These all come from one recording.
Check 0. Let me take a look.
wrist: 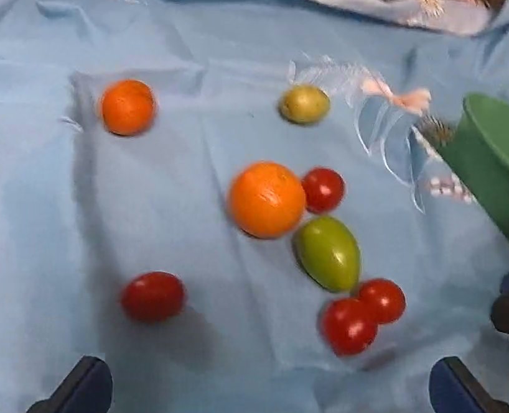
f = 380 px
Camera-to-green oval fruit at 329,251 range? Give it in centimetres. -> 20.7
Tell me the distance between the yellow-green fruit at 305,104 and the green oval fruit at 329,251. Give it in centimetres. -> 16.0
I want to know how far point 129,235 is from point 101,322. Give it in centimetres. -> 6.9
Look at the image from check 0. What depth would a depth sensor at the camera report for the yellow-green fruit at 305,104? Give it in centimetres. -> 31.9
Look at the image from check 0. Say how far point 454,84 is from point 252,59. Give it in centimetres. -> 41.4
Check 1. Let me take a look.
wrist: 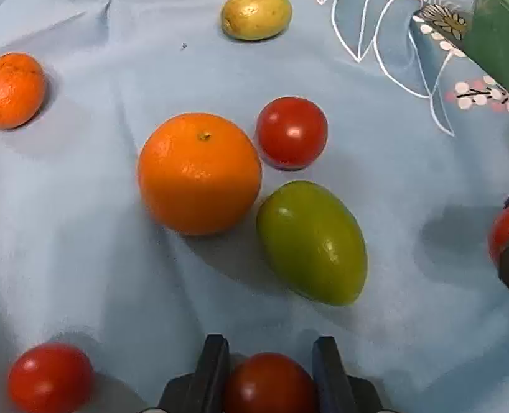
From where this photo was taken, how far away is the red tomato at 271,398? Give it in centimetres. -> 9.3
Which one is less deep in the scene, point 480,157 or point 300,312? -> point 300,312
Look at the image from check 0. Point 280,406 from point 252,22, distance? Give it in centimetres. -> 49.2
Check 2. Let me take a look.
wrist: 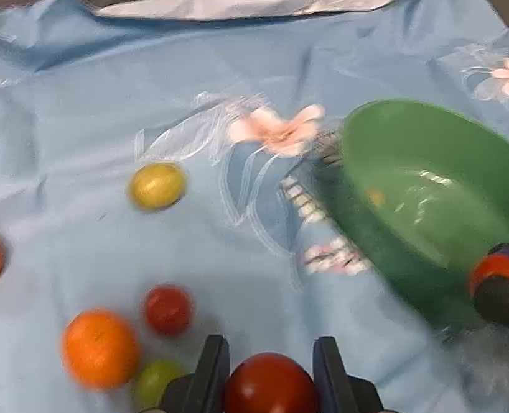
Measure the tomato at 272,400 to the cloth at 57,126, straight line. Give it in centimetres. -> 35.2
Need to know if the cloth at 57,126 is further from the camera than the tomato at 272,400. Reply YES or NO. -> YES
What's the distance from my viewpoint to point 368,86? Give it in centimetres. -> 49.4
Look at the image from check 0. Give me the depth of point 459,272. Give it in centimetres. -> 23.9
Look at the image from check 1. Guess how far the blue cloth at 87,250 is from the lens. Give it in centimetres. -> 14.2
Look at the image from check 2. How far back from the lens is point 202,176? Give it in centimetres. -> 31.9
